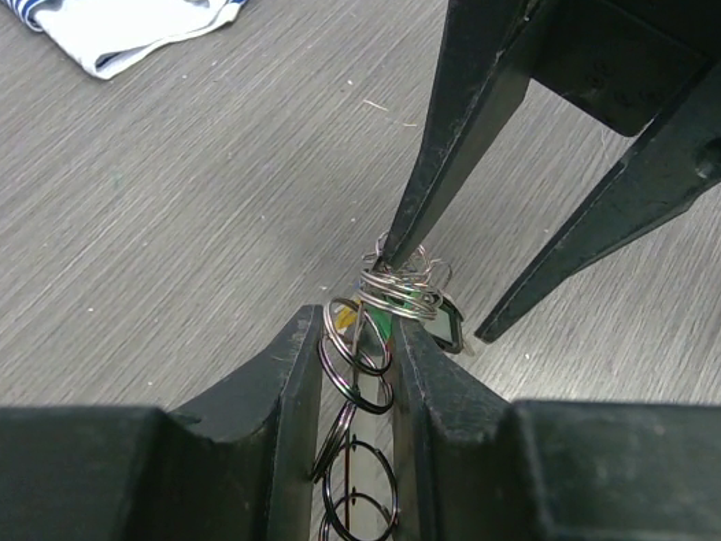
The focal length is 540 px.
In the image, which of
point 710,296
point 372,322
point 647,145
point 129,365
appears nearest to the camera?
point 647,145

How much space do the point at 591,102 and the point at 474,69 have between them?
0.056 m

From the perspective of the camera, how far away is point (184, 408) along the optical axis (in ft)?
0.277

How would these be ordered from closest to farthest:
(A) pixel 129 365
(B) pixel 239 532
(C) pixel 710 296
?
(B) pixel 239 532 < (A) pixel 129 365 < (C) pixel 710 296

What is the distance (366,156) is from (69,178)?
0.175m

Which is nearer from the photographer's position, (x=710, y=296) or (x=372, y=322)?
(x=372, y=322)

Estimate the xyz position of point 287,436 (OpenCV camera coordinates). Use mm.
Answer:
(-12, 28, 91)

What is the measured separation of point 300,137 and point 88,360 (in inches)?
6.79

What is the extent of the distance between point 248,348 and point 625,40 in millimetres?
212

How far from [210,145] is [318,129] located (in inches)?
2.63

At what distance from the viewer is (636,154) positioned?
115 millimetres

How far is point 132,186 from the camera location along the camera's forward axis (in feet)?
1.019

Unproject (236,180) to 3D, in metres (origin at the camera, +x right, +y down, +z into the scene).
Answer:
(-0.073, -0.053, 0.315)

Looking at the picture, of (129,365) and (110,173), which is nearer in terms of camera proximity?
(129,365)

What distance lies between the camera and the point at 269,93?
0.343m

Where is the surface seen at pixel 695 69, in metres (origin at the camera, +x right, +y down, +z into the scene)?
(0.078, -0.047, 0.122)

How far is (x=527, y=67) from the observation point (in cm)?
14.8

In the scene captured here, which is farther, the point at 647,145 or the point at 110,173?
the point at 110,173

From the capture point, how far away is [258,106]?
0.338 meters

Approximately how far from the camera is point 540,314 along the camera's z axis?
28.7 centimetres

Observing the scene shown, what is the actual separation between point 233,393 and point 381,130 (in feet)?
0.890

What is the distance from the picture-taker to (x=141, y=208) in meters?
0.305

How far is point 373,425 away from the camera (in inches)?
9.70
